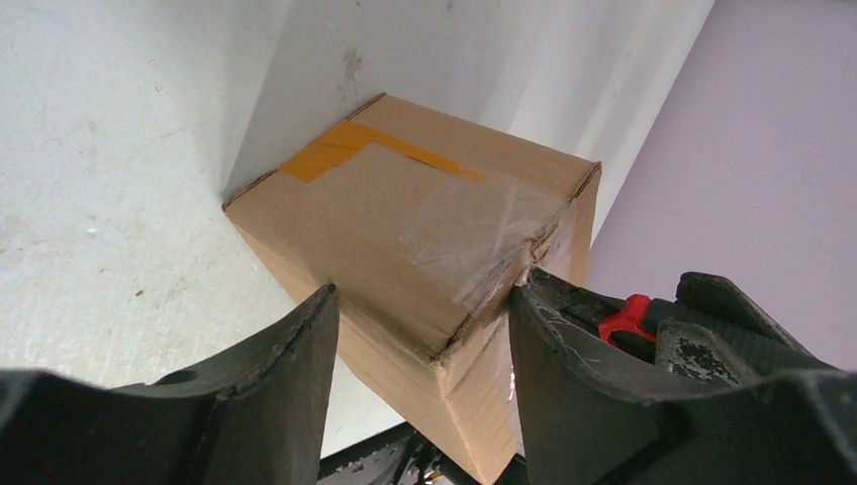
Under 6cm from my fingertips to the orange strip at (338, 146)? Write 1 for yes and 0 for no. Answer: 0
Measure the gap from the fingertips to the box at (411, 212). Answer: 3.0cm
